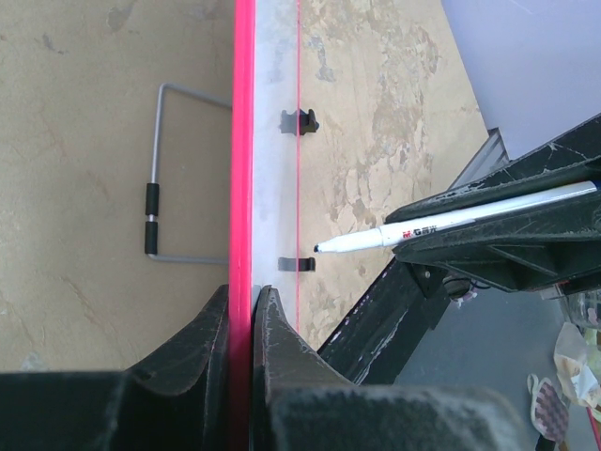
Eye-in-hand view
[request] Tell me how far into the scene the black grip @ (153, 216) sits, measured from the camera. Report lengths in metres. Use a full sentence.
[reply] Measured from the camera, the black grip @ (153, 216) is 0.33 m away.
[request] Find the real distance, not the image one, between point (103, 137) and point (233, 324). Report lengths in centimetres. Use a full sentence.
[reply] The distance separating point (103, 137) and point (233, 324) is roughly 27 cm.
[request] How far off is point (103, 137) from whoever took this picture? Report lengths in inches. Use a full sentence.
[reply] Seen from the camera, point (103, 137) lies at a depth of 12 in.
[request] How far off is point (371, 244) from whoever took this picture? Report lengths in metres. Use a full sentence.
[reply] Point (371, 244) has a depth from the camera of 0.19 m.
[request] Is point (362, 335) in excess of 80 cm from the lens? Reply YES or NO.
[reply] NO.
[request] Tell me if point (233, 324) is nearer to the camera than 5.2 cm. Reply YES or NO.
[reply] NO.
